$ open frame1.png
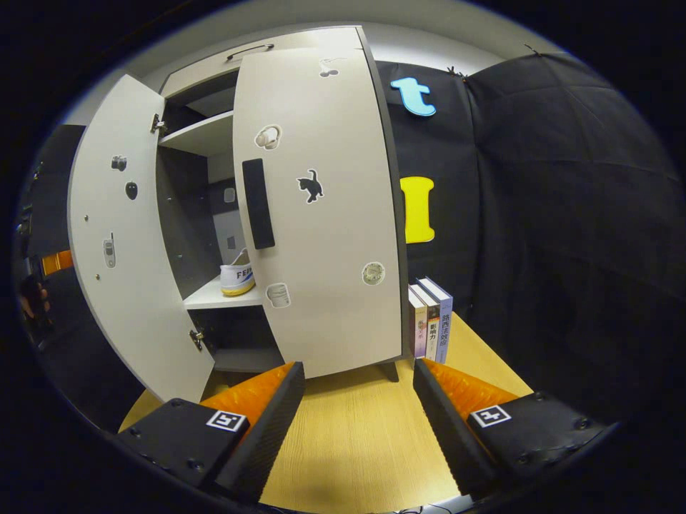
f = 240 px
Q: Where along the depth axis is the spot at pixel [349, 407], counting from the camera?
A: 0.426 metres
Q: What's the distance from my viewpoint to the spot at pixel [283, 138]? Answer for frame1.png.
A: 0.314 metres
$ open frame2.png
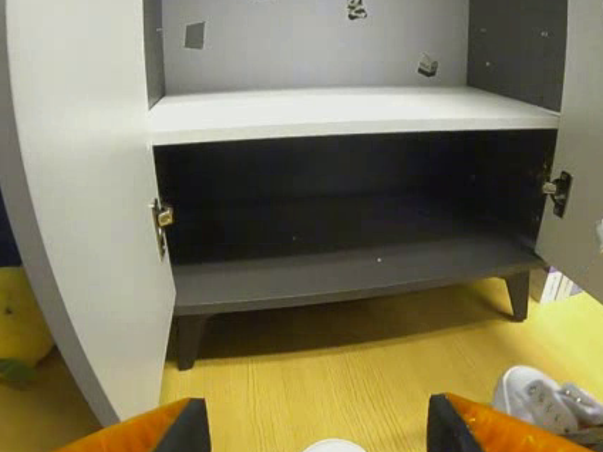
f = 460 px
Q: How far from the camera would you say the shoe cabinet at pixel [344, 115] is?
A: 0.448 metres
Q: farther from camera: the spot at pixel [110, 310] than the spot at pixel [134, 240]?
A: no
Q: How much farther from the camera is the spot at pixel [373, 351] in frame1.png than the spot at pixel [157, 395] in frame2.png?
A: 0.121 metres
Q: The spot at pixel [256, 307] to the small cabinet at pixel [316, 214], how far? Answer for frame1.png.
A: 0.541 metres
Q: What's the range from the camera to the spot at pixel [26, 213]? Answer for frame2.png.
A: 0.166 metres
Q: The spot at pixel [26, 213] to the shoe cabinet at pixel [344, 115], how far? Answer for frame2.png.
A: 0.347 metres
